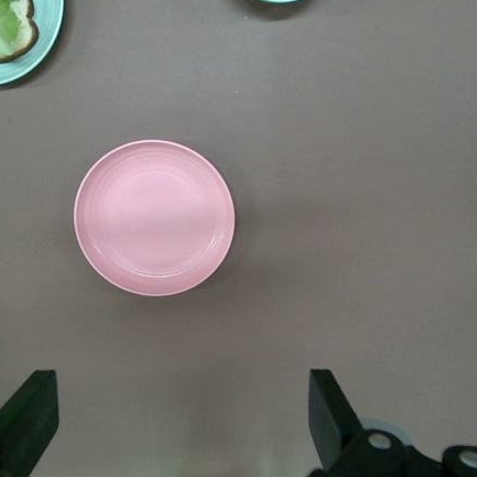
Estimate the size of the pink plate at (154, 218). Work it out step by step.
Physical size: about 20.0 cm
Edges: (74, 218), (235, 218)
Apparent size = 235 - 74 = 161 px
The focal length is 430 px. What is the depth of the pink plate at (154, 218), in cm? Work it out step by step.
Depth = focal length * physical size / apparent size = 430 * 20.0 / 161 = 53.4 cm
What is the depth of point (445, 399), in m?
0.62
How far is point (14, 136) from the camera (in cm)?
52.6
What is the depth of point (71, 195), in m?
0.55
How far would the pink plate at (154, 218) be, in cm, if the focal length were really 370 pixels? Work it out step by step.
Depth = focal length * physical size / apparent size = 370 * 20.0 / 161 = 46.0 cm
